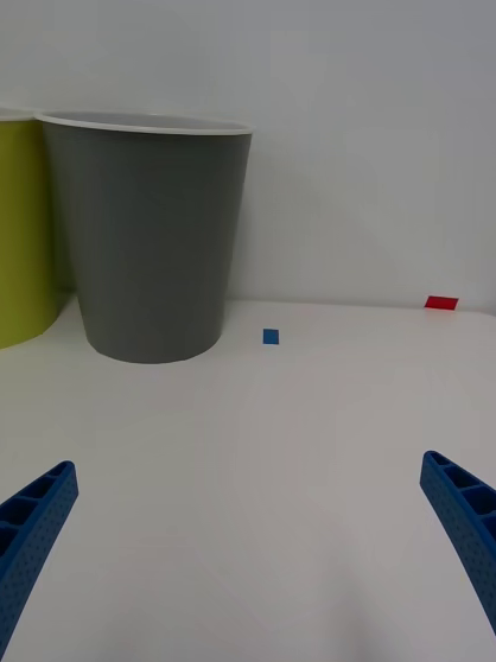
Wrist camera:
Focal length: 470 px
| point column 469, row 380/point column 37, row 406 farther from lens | Point column 469, row 380. |
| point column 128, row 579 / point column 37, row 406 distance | 20.2 cm. |
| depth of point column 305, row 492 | 34.4 cm. |
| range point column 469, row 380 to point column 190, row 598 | 37.5 cm. |
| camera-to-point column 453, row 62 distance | 52.7 cm. |
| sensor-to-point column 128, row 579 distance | 27.3 cm. |
